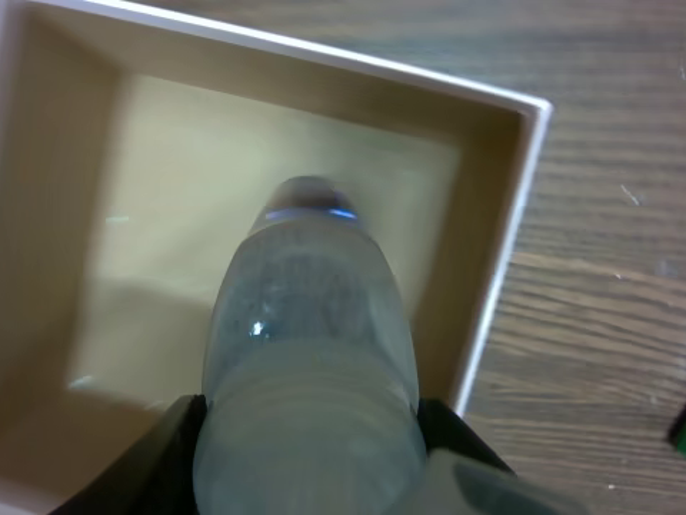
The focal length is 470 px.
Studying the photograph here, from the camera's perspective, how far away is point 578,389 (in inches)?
10.51

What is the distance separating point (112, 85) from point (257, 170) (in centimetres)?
8.9

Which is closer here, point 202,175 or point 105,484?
point 105,484

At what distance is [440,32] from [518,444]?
23.1cm

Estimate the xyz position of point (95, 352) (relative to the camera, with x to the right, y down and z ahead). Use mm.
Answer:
(-148, 57, 266)

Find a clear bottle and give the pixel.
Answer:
(310, 336)

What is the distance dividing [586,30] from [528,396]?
19.8 cm

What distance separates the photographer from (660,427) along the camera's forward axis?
0.879 feet

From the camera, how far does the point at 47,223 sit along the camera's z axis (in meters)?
0.210

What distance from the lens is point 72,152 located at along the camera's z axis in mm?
216

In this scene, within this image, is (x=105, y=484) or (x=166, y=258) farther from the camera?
(x=166, y=258)

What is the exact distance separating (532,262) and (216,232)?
0.175 m

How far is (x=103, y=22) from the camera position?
173 millimetres

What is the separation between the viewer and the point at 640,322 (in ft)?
0.863

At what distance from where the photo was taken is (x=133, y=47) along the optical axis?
20.3cm

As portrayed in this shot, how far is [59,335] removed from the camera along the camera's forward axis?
0.241 metres

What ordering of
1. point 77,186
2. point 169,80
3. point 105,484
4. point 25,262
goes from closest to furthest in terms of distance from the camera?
1. point 105,484
2. point 25,262
3. point 77,186
4. point 169,80

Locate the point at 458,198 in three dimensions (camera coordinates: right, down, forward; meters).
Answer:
(0.061, -0.032, 0.254)
